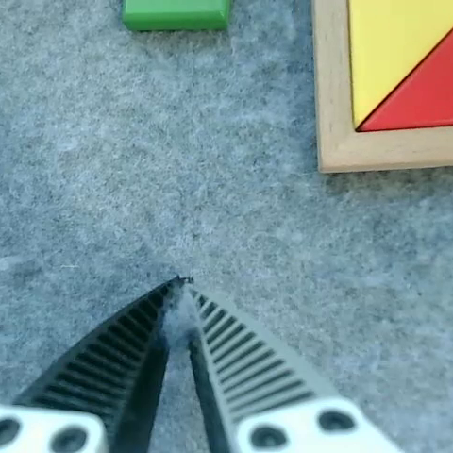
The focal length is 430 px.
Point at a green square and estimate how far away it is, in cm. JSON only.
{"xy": [142, 14], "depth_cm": 14.1}
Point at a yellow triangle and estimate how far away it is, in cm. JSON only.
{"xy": [395, 33], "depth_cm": 12.4}
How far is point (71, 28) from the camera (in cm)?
15.5
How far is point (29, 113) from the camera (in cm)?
15.5
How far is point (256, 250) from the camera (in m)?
0.135
